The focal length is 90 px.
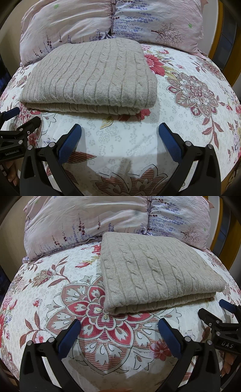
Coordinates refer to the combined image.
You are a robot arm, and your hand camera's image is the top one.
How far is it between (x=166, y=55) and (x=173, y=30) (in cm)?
12.9

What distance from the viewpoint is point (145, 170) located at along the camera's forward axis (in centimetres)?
7.9

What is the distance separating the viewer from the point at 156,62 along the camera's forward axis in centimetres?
21.6

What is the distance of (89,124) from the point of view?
113mm

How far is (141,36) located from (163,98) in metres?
0.271

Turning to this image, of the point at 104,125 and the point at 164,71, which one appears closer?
the point at 104,125

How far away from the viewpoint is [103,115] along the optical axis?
0.124 meters

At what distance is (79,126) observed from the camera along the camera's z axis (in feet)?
0.338

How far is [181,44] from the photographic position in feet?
0.890

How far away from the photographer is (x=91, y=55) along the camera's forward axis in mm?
145

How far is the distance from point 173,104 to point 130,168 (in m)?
0.112

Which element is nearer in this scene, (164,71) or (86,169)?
(86,169)

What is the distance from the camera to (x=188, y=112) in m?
0.120

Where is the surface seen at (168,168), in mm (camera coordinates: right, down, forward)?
(59, 85, 77)

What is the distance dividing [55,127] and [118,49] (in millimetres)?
168

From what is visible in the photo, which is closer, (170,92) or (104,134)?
(104,134)

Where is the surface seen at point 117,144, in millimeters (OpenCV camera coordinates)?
(-3, 54, 98)

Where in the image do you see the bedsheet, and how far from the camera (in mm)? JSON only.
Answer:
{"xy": [188, 98], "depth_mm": 141}
